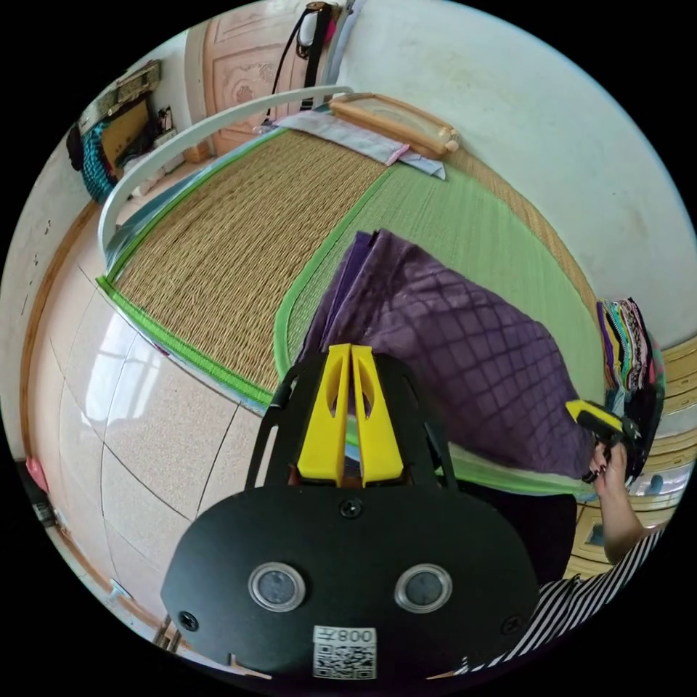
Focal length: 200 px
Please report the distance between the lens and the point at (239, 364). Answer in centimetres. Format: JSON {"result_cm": 18.2}
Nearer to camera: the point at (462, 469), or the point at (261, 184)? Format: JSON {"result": "point at (462, 469)"}
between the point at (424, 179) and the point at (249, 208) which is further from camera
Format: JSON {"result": "point at (424, 179)"}
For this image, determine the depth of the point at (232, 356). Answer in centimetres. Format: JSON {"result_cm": 18.2}
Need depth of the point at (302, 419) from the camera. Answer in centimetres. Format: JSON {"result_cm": 7.9}
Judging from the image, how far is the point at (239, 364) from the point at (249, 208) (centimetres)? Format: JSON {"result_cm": 22.0}
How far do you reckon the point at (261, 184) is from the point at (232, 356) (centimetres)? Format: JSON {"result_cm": 27.3}
